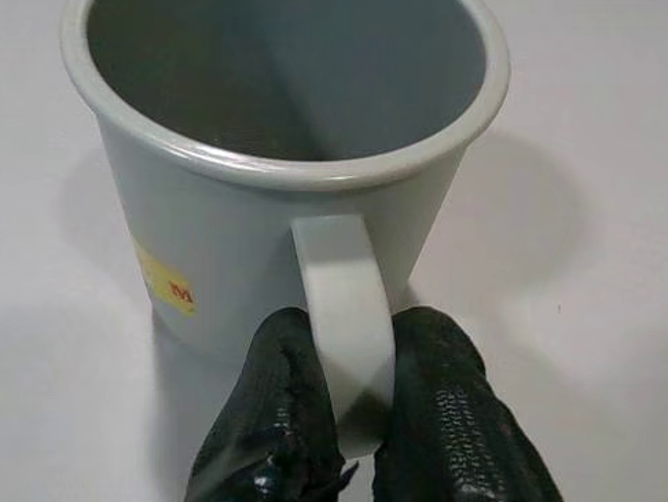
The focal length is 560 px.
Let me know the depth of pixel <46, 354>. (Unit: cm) Close to 16.0 cm.
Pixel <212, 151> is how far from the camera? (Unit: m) Around 0.083 m.
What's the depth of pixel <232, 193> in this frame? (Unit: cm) Somewhere near 8.8 cm.
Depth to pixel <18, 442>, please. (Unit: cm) Looks like 14.4 cm.
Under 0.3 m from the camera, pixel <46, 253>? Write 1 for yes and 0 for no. 1
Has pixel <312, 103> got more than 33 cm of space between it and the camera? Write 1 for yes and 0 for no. 0
